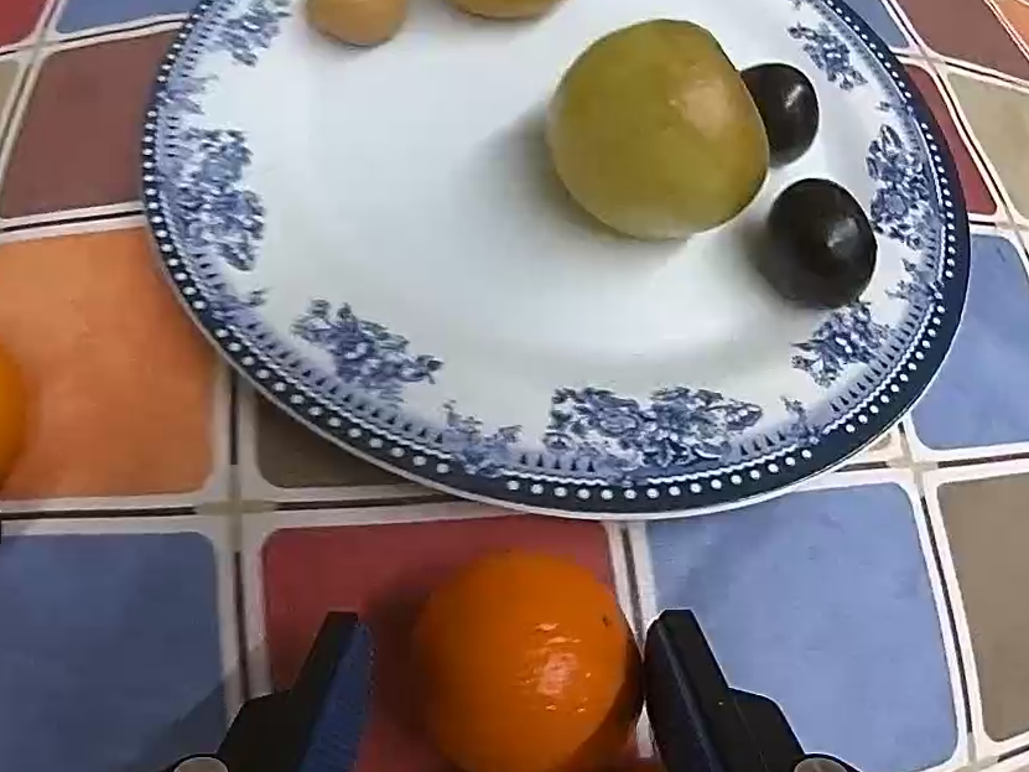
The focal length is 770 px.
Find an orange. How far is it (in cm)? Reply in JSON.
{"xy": [528, 666], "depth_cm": 10.4}
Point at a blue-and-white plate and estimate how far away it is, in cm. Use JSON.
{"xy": [369, 229], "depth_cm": 16.6}
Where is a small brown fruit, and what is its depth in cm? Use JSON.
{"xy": [356, 0], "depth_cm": 17.1}
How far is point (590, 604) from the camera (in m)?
0.111
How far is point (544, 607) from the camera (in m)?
0.109
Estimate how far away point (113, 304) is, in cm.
15.6
